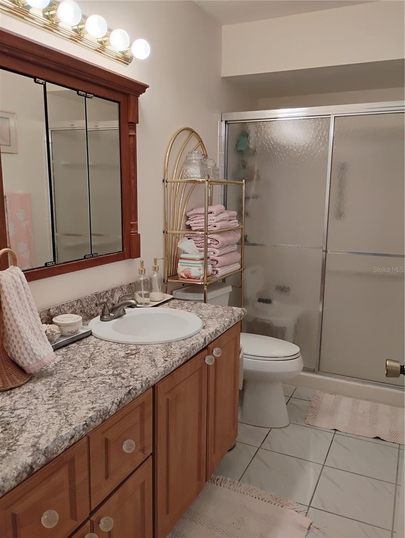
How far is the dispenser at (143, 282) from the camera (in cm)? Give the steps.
Endpoints: (141, 260), (142, 306)
Real size ≈ 22.7 cm
Size in the image = √((142 - 141)² + (306 - 260)²) = 46 px
Focal length ≈ 440 px
Distance from the camera = focal length × real size / size in the image = 440 × 22.7 / 46 = 217.1 cm
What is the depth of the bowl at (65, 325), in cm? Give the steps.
Endpoints: (52, 322), (82, 322)
Real size ≈ 11.6 cm
Size in the image = 82 - 52 = 30 px
Distance from the camera = focal length × real size / size in the image = 440 × 11.6 / 30 = 170.1 cm
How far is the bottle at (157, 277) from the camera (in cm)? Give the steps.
Endpoints: (156, 258), (156, 301)
Real size ≈ 22.0 cm
Size in the image = 301 - 258 = 43 px
Distance from the camera = focal length × real size / size in the image = 440 × 22.0 / 43 = 225.1 cm
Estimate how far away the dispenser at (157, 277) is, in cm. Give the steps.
Endpoints: (156, 258), (156, 301)
Real size ≈ 22.1 cm
Size in the image = 301 - 258 = 43 px
Distance from the camera = focal length × real size / size in the image = 440 × 22.1 / 43 = 226.1 cm
